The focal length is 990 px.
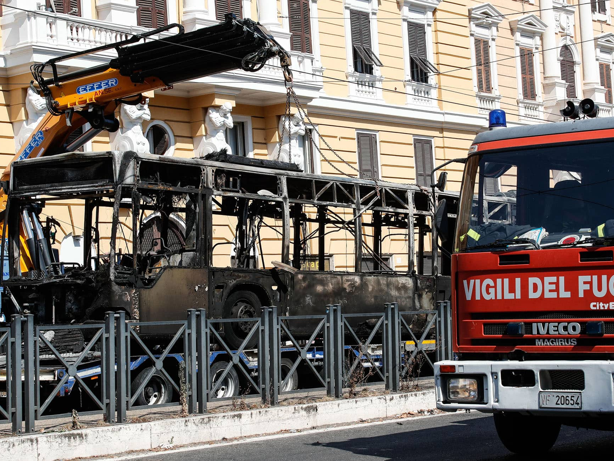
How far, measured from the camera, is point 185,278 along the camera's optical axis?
13.6m

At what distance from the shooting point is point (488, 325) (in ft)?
26.5

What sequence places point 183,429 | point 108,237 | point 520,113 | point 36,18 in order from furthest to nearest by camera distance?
point 520,113 → point 36,18 → point 108,237 → point 183,429

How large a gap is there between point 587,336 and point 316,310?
8262 mm

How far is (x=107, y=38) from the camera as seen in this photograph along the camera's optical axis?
2142 cm

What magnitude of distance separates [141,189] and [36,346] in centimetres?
421

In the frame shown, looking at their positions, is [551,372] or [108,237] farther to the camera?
[108,237]

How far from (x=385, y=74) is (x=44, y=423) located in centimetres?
2044

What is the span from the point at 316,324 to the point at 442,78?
639 inches

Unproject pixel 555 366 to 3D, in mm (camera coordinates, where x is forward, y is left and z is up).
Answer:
(7488, -1882, -1028)

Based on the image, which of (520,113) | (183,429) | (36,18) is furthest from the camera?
(520,113)

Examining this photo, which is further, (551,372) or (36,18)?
(36,18)

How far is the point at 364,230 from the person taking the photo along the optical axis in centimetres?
1815

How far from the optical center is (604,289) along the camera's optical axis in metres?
7.45

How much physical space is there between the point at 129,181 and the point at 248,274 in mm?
2406

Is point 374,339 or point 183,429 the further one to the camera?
point 374,339

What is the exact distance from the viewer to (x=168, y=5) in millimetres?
23630

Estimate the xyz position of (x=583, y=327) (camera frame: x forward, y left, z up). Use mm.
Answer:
(7552, -2112, -740)

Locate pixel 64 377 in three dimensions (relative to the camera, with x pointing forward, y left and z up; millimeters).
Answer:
(9689, 2361, -1430)

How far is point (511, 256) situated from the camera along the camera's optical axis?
7948 millimetres

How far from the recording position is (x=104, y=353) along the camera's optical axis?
33.1ft

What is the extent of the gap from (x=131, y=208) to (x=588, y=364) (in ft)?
24.6

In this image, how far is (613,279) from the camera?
7414mm
